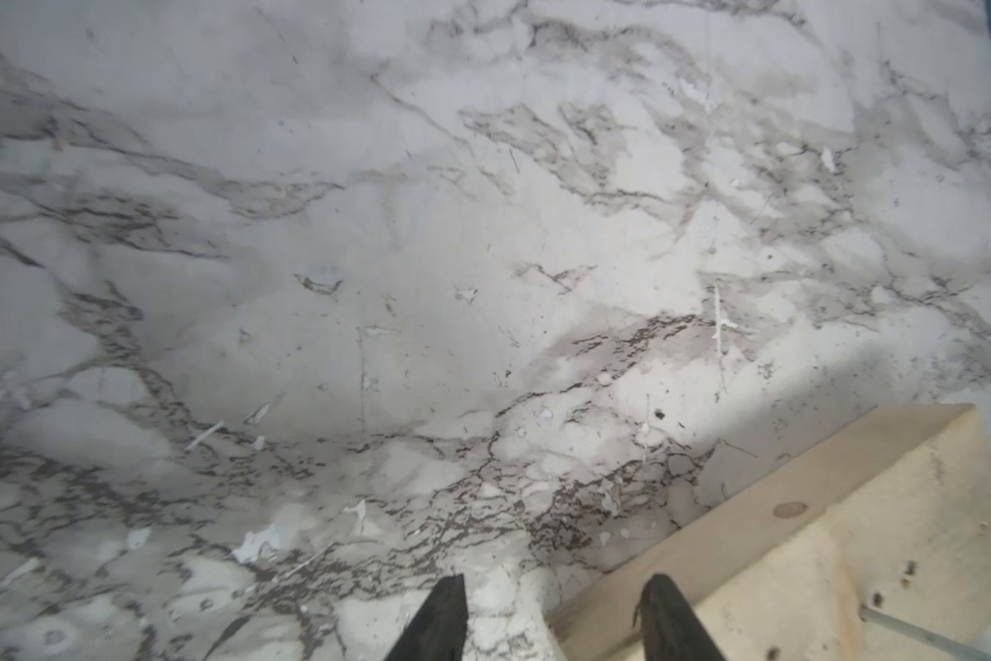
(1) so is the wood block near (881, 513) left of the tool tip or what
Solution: No.
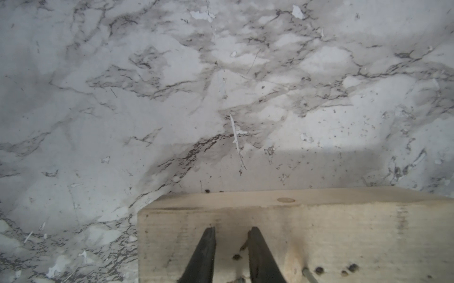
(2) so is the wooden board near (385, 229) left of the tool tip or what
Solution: No.
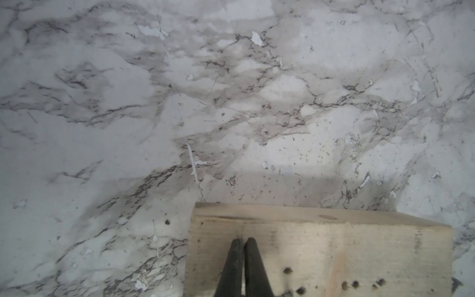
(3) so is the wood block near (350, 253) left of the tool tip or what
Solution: No.
